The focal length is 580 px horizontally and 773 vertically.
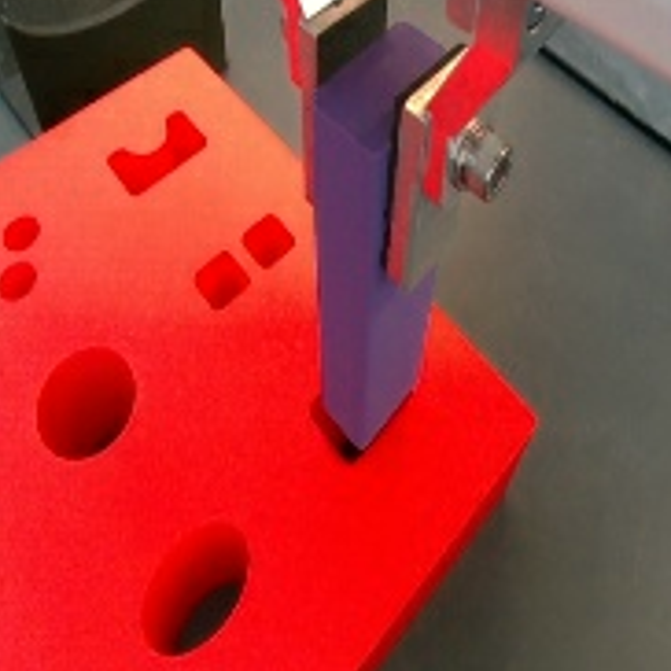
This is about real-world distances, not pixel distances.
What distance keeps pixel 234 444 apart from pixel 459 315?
0.451 ft

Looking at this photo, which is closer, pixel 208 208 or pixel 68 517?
pixel 68 517

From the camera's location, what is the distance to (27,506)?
0.191m

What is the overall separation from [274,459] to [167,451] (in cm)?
3.7

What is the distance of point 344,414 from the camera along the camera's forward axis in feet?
0.621

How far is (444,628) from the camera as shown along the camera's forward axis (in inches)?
8.93

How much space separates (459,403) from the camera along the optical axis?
21.5cm

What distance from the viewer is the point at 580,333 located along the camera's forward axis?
0.291 m

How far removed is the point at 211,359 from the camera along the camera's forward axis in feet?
0.718

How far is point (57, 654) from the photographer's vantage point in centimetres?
17.2

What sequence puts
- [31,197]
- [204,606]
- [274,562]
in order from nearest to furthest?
[274,562] → [204,606] → [31,197]

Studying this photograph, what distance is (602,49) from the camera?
14.73 inches

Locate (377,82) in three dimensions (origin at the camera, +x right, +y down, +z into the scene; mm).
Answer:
(10, -43, 130)

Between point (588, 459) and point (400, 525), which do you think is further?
point (588, 459)

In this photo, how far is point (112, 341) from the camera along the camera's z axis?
0.724 feet

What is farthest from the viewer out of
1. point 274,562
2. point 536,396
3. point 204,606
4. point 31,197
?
point 536,396

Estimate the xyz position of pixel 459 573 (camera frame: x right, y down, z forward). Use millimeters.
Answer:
(51, 73, 237)

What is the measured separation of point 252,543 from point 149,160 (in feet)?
0.490

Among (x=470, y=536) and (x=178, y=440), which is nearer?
(x=178, y=440)

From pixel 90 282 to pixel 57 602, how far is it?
96 mm

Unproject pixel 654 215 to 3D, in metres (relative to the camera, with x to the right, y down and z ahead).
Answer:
(0.184, -0.052, 0.329)

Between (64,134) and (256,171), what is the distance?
9.2cm

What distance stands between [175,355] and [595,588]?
0.602 ft
